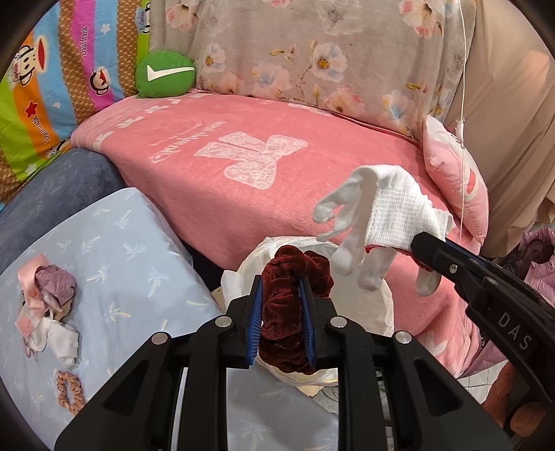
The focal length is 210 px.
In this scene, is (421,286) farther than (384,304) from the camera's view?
No

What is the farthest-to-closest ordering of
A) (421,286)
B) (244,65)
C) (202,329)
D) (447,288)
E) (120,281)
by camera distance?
(244,65) → (447,288) → (120,281) → (421,286) → (202,329)

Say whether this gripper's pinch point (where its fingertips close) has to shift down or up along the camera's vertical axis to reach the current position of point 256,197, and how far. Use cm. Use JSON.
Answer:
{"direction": "up", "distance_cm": 8.8}

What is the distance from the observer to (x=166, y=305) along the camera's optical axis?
262mm

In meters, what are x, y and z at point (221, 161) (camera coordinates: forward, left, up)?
(0.444, 0.135, 0.144)

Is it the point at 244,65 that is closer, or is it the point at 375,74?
the point at 375,74

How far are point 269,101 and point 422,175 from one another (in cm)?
70.2

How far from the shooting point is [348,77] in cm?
67.5

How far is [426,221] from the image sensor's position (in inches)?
4.77

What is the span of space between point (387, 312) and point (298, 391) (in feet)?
0.58

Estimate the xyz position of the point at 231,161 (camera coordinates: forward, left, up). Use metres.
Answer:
(0.451, 0.112, 0.145)

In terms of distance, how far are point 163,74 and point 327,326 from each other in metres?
1.26

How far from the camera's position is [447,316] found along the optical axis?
0.32 m

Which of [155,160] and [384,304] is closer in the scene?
[384,304]

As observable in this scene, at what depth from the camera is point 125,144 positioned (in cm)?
48.3

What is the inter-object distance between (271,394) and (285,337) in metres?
0.18

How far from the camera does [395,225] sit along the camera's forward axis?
129mm

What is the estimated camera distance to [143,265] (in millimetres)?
297

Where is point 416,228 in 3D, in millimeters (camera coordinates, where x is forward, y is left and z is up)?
(124, -91, -1)

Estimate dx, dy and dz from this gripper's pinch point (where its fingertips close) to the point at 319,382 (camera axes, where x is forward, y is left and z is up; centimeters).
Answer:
(7.7, -4.5, -15.6)

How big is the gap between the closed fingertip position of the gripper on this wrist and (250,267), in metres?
0.20

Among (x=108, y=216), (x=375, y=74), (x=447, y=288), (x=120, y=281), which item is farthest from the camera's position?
(x=375, y=74)

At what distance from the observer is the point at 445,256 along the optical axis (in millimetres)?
97

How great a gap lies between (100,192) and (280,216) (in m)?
0.66

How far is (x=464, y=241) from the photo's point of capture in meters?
0.51

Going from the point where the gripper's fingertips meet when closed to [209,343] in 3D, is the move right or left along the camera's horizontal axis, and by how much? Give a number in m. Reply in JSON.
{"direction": "left", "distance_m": 0.026}

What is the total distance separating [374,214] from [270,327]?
0.319ft
